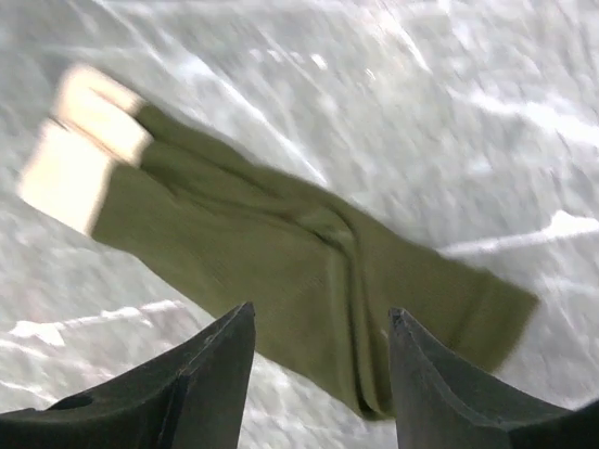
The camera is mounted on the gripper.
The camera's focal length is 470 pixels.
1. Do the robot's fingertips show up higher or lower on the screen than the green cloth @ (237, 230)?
In the picture, the robot's fingertips appear lower than the green cloth @ (237, 230).
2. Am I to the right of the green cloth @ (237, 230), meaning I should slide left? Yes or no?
Yes.
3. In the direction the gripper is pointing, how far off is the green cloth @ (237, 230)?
Something like 3.0 inches.
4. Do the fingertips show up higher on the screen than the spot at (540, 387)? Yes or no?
Yes.
